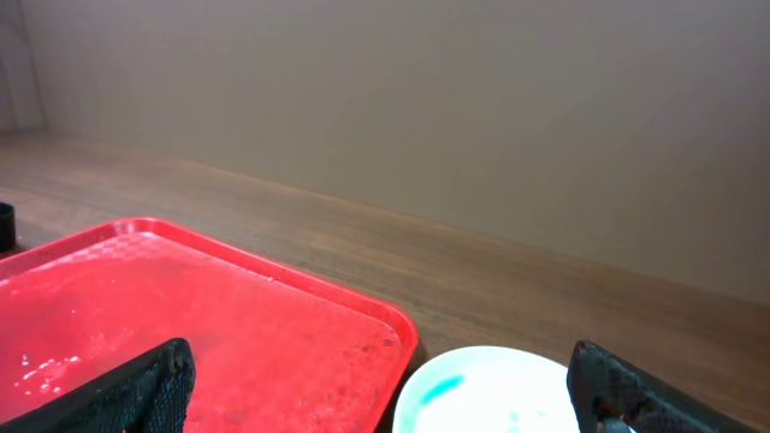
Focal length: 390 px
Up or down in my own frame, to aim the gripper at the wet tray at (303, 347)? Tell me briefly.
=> It's down in the gripper's frame.
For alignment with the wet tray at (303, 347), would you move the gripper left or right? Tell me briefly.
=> Left, judging by the image.
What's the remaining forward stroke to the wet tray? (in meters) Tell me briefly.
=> About 0.199 metres along the axis.
